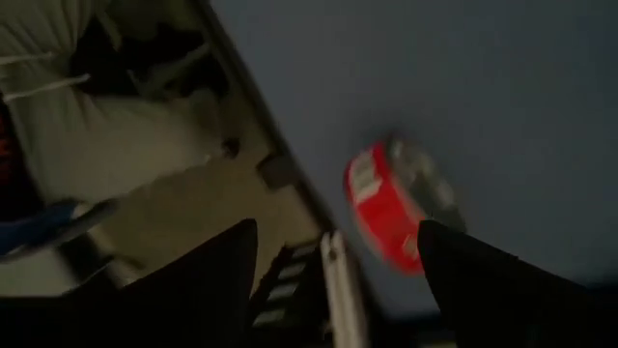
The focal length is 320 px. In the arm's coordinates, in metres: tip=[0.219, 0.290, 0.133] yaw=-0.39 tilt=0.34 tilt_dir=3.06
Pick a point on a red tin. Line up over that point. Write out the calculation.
Red tin: at (387, 215)
Spot straight below the gripper: (375, 149)
Offset right in the image: about 0.013 m
Offset up in the image: about -0.026 m
Image right, in the arm's axes = (cos(yaw), sin(yaw)) = (cos(-0.39), sin(-0.39)) = (0.925, -0.380)
Image up, in the arm's axes = (-sin(yaw), cos(yaw)) = (0.380, 0.925)
Move = offset right * image right + offset up * image up = 0.013 * (0.925, -0.380) + (-0.026) * (0.380, 0.925) = (0.002, -0.029) m
New position = tip + move = (0.219, 0.290) + (0.002, -0.029) = (0.221, 0.261) m
Length of the move = sqrt(0.002^2 + (-0.029)^2) = 0.029 m
Already lined up (within 0.02 m)? 0.029 >= 0.02, so no
